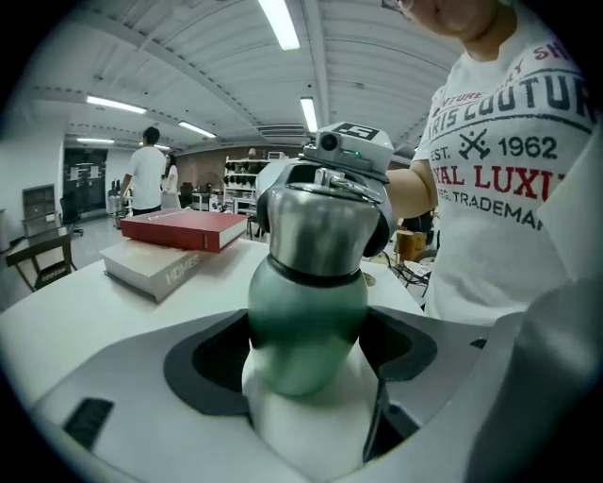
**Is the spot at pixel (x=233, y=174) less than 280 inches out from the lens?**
yes

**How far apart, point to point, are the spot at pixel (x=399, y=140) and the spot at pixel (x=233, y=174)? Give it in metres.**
Around 4.81 metres.

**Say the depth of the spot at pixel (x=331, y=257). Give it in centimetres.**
7 centimetres.

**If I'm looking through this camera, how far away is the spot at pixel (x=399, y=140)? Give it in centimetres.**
Looks like 284 centimetres.

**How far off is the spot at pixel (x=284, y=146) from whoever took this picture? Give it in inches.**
Estimated at 152 inches.

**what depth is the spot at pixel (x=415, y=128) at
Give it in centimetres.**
It's roughly 210 centimetres from the lens.

